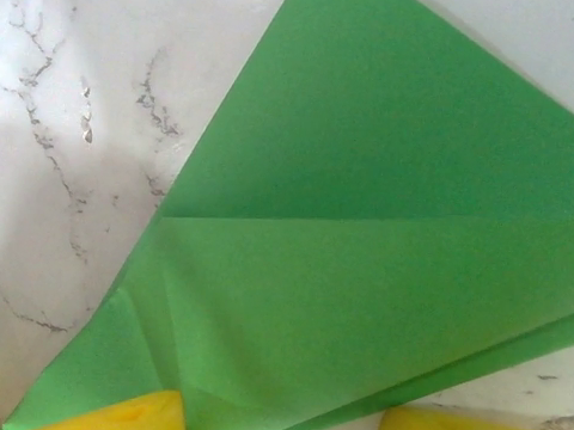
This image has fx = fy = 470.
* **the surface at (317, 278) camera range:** 8.3 centimetres.
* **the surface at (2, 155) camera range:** 12.3 centimetres.
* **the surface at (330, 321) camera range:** 8.2 centimetres.
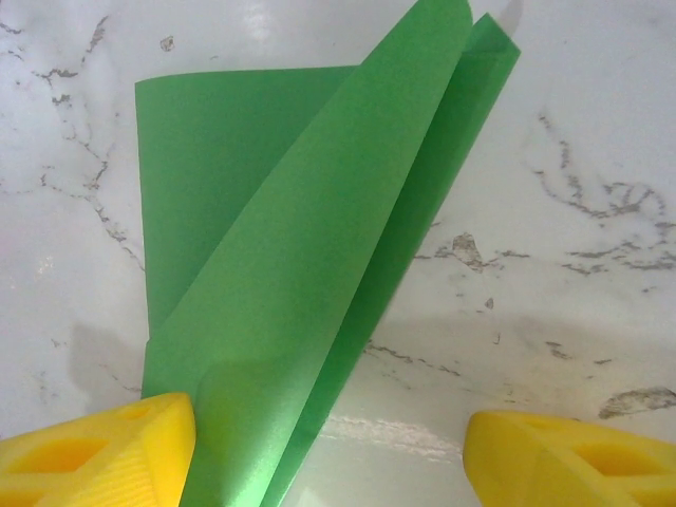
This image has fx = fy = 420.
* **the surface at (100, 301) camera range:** 12.2 centimetres.
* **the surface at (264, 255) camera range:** 8.0 centimetres.
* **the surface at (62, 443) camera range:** 7.1 centimetres.
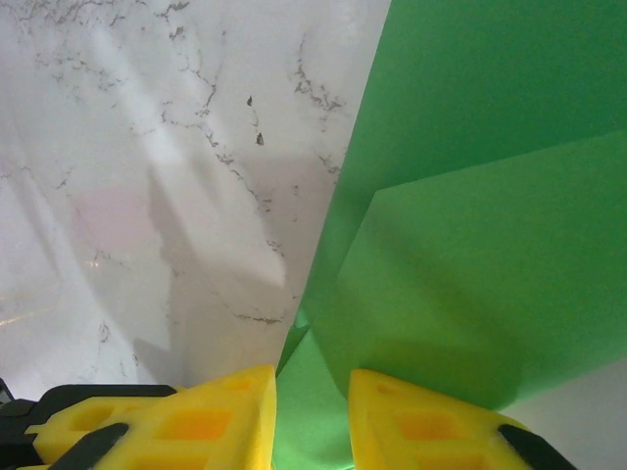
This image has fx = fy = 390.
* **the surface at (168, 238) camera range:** 13.1 centimetres.
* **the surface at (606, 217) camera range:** 5.4 centimetres.
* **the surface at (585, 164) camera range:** 5.4 centimetres.
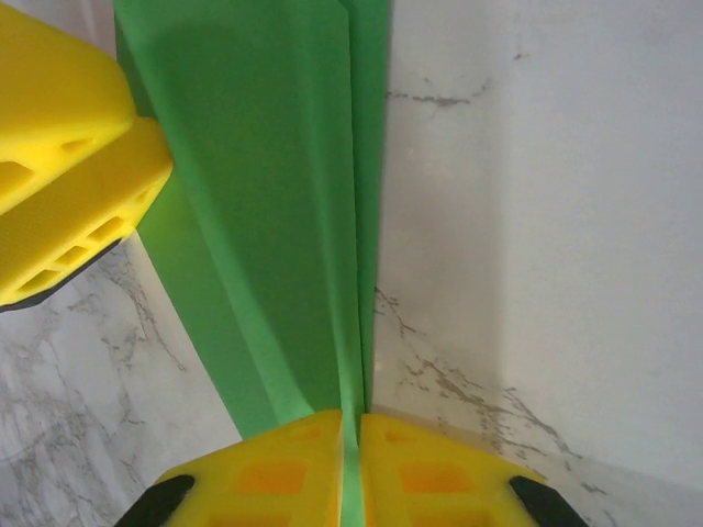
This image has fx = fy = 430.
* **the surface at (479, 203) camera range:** 7.3 centimetres.
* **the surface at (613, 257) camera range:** 6.3 centimetres.
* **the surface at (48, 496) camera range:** 22.2 centimetres.
